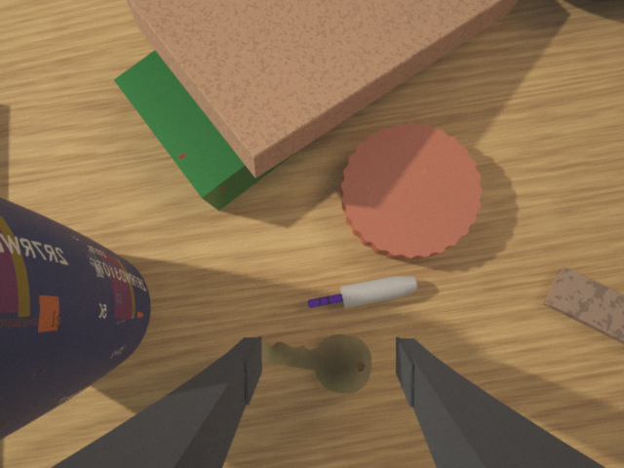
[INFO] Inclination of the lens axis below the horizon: 80°
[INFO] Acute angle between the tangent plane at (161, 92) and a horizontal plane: 0°
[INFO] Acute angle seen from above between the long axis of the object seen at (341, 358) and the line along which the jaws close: 9°
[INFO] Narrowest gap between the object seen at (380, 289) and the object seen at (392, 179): 0.7 cm
